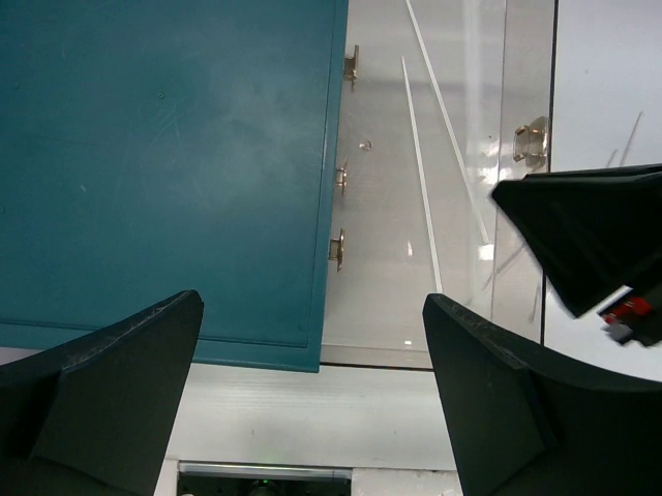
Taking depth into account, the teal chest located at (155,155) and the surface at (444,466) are four hundred forty-seven millimetres apart.
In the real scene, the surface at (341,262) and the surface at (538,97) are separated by three hundred thirteen millimetres, point to point.
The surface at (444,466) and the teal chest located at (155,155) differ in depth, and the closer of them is the teal chest located at (155,155).
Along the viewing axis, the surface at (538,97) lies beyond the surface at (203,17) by two hundred twenty-nine millimetres.
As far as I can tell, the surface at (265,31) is two hundred fifty-seven millimetres from the camera.
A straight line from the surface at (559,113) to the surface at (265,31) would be three hundred ninety-five millimetres long.
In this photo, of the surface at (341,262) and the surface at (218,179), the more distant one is the surface at (341,262).
